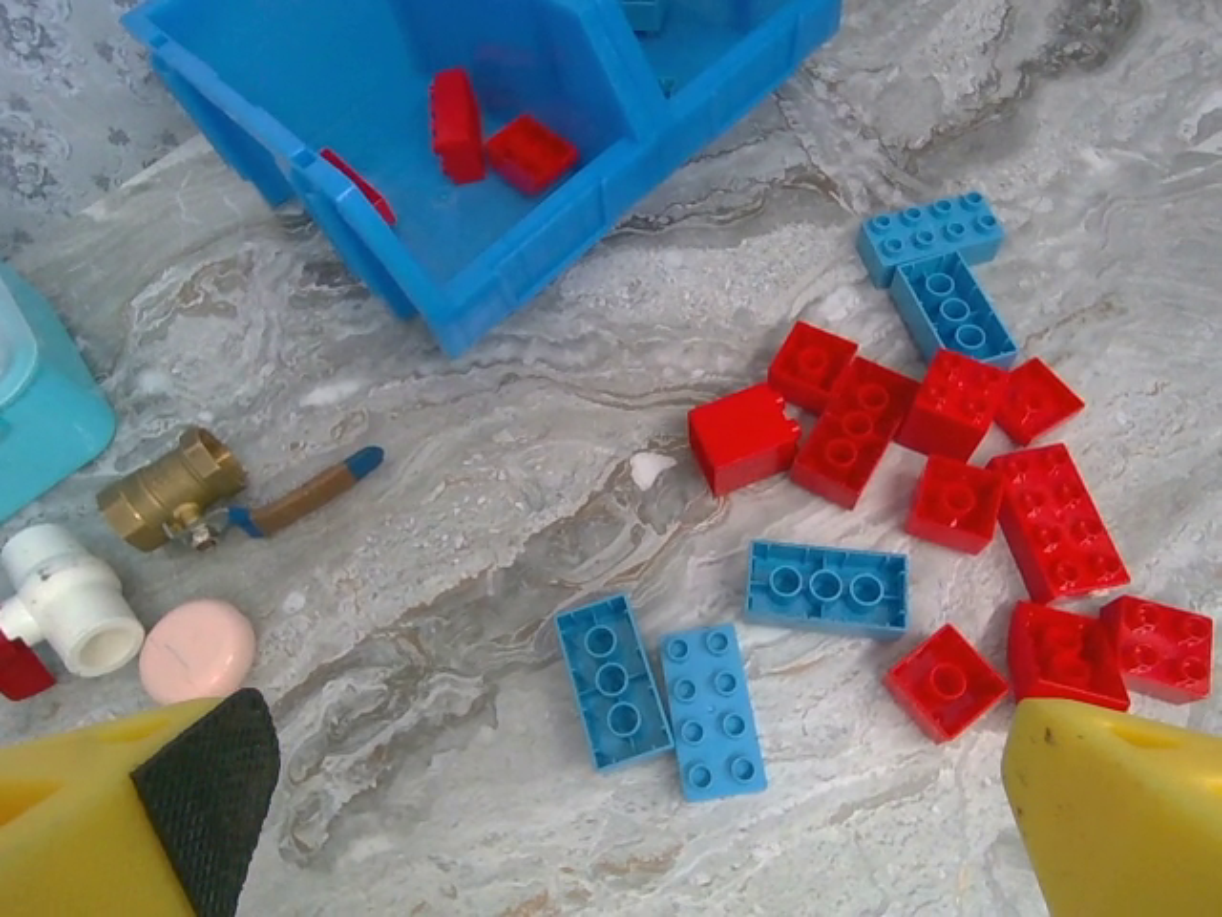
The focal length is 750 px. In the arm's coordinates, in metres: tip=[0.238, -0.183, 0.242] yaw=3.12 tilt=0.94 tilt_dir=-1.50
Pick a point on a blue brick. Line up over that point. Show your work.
Blue brick: at (701, 660)
Going straight down, the gripper lands at: (708, 820)
Offset right in the image ≈ 0.001 m
Offset up in the image ≈ 0.058 m
Image right, in the arm's axes = (cos(yaw), sin(yaw)) = (cos(3.12), sin(3.12)) = (-1.000, 0.022)
Image up, in the arm's axes = (-sin(yaw), cos(yaw)) = (-0.022, -1.000)
Move = offset right × image right + offset up × image up = 0.001 × (-1.000, 0.022) + 0.058 × (-0.022, -1.000) = (-0.002, -0.058) m
Target = tip + move = (0.238, -0.183) + (-0.002, -0.058) = (0.236, -0.241) m
Length of the move = √((-0.002)² + (-0.058)²) = 0.058 m
Lined up to begin with (within 0.02 m)? 0.058 ≥ 0.02, so no
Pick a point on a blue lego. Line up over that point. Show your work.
Blue lego: at (850, 593)
Going straight down, the gripper lands at: (708, 820)
Offset right in the image ≈ 0.062 m
Offset up in the image ≈ 0.082 m
Image right, in the arm's axes = (cos(yaw), sin(yaw)) = (cos(3.12), sin(3.12)) = (-1.000, 0.022)
Image up, in the arm's axes = (-sin(yaw), cos(yaw)) = (-0.022, -1.000)
Move = offset right × image right + offset up × image up = 0.062 × (-1.000, 0.022) + 0.082 × (-0.022, -1.000) = (-0.064, -0.081) m
Target = tip + move = (0.238, -0.183) + (-0.064, -0.081) = (0.174, -0.264) m
Length of the move = √((-0.064)² + (-0.081)²) = 0.103 m
Lined up to begin with (within 0.02 m)? 0.103 ≥ 0.02, so no
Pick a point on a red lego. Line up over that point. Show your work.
Red lego: at (1165, 644)
Going straight down, the gripper lands at: (708, 820)
Offset right in the image ≈ 0.177 m
Offset up in the image ≈ 0.058 m
Image right, in the arm's axes = (cos(yaw), sin(yaw)) = (cos(3.12), sin(3.12)) = (-1.000, 0.022)
Image up, in the arm's axes = (-sin(yaw), cos(yaw)) = (-0.022, -1.000)
Move = offset right × image right + offset up × image up = 0.177 × (-1.000, 0.022) + 0.058 × (-0.022, -1.000) = (-0.178, -0.054) m
Target = tip + move = (0.238, -0.183) + (-0.178, -0.054) = (0.060, -0.237) m
Length of the move = √((-0.178)² + (-0.054)²) = 0.186 m
Lined up to begin with (within 0.02 m)? 0.186 ≥ 0.02, so no
